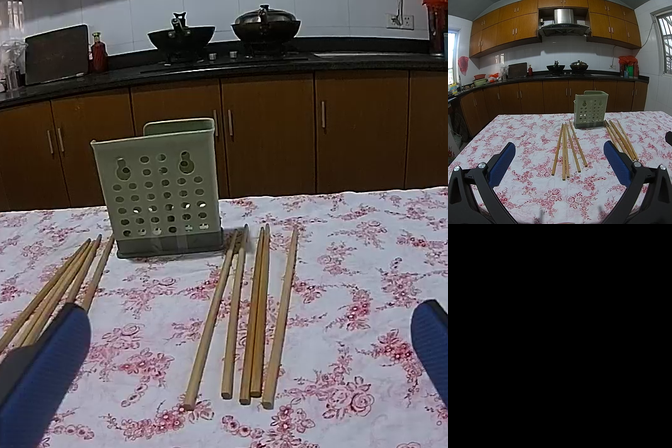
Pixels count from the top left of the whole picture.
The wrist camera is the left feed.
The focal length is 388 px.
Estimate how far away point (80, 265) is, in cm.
41.8
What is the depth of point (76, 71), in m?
1.903
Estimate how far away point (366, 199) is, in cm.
55.7
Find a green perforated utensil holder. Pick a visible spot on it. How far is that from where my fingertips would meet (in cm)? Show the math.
Where the fingertips would meet: pixel (256, 306), depth ~ 12.9 cm
Green perforated utensil holder: pixel (161, 189), depth ~ 40.7 cm
Forward = object depth - fingertip depth = 40.7 - 12.9 = 27.8 cm
Right of the fingertips ~ -9.9 cm
Down from the fingertips ~ -4.7 cm
Distance = sqrt(forward**2 + right**2 + down**2) = sqrt(27.8**2 + (-9.9)**2 + (-4.7)**2) = 29.9 cm
